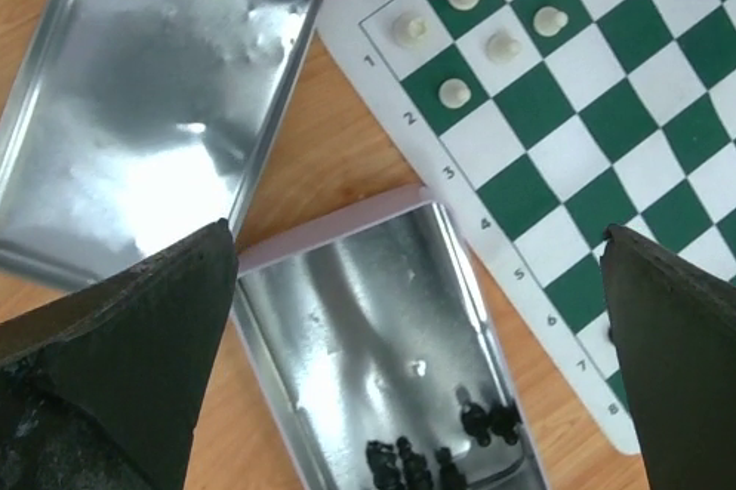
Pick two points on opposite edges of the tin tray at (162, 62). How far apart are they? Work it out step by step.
True span ~ 12.2 cm
Edge pixels: (22, 65), (265, 159)
Span in pixels = sqrt((265 - 22)**2 + (159 - 65)**2) = 261 px
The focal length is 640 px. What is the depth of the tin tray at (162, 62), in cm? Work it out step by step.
Distance from the camera = focal length * true span / span in pixels = 640 * 12.2 / 261 = 29.9 cm
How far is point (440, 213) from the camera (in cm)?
35.0
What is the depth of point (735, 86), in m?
0.39
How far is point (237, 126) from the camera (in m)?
0.33
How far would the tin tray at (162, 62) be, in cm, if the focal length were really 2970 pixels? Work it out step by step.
Distance from the camera = focal length * true span / span in pixels = 2970 * 12.2 / 261 = 138.8 cm
